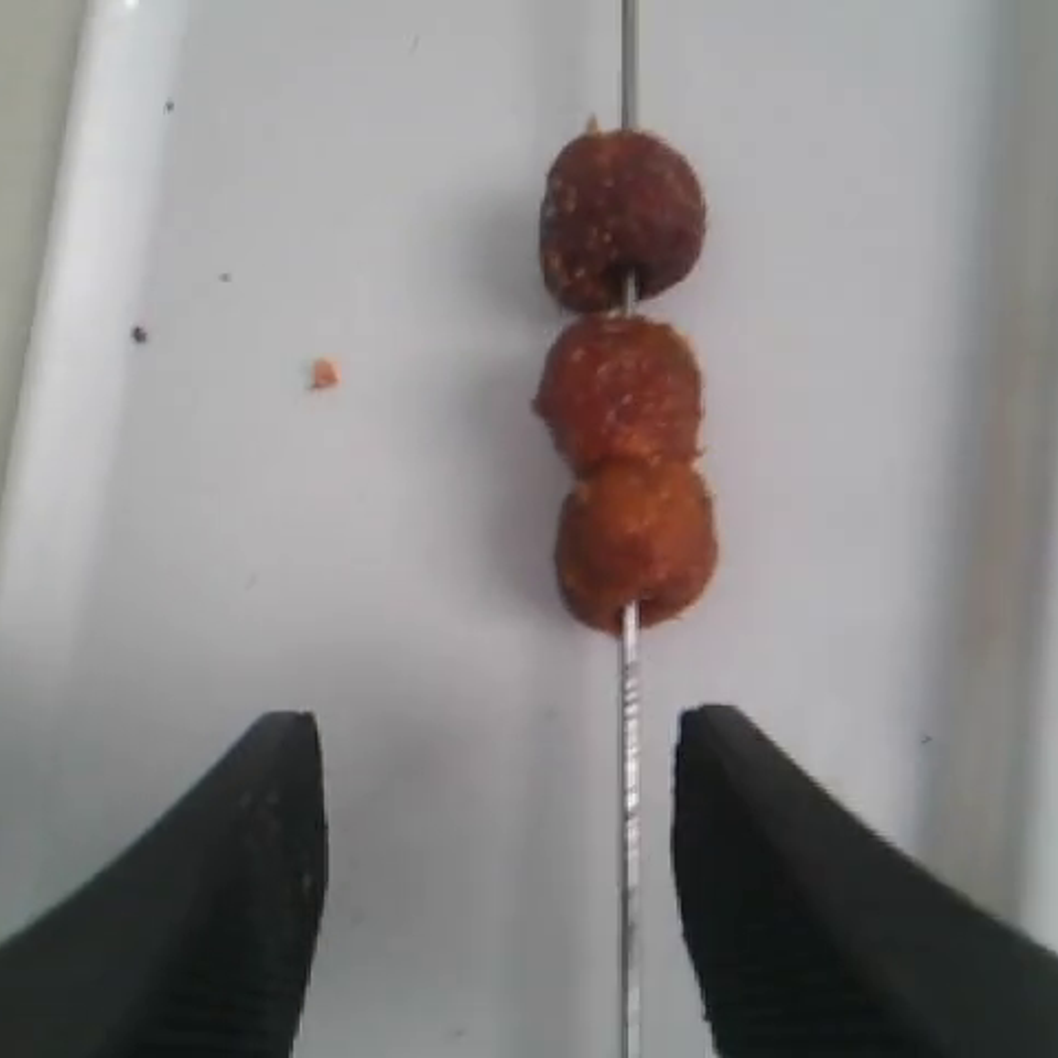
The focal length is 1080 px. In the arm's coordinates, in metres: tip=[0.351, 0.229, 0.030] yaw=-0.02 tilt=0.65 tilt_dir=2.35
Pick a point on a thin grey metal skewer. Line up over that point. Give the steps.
Thin grey metal skewer: at (631, 959)
Where the gripper would land: (624, 745)
Gap right in the image ≈ 0.002 m
Gap up in the image ≈ -0.029 m
Image right, in the arm's axes = (cos(yaw), sin(yaw)) = (cos(-0.02), sin(-0.02)) = (1.000, -0.020)
Image up, in the arm's axes = (-sin(yaw), cos(yaw)) = (0.020, 1.000)
Move = gap right * image right + gap up * image up = 0.002 * (1.000, -0.020) + (-0.029) * (0.020, 1.000) = (0.001, -0.029) m
New position = tip + move = (0.351, 0.229) + (0.001, -0.029) = (0.352, 0.200) m
Length of the move = sqrt(0.001^2 + (-0.029)^2) = 0.029 m
Already lined up (within 0.02 m)? 0.029 >= 0.02, so no
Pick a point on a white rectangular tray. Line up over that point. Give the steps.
White rectangular tray: at (230, 545)
Where the gripper would land: (624, 745)
Gap right in the image ≈ -0.081 m
Gap up in the image ≈ 0.028 m
Image right, in the arm's axes = (cos(yaw), sin(yaw)) = (cos(-0.02), sin(-0.02)) = (1.000, -0.020)
Image up, in the arm's axes = (-sin(yaw), cos(yaw)) = (0.020, 1.000)
Move = gap right * image right + gap up * image up = -0.081 * (1.000, -0.020) + 0.028 * (0.020, 1.000) = (-0.080, 0.030) m
New position = tip + move = (0.351, 0.229) + (-0.080, 0.030) = (0.271, 0.259) m
Length of the move = sqrt((-0.080)^2 + 0.030^2) = 0.085 m
Already lined up (within 0.02 m)? 0.085 >= 0.02, so no
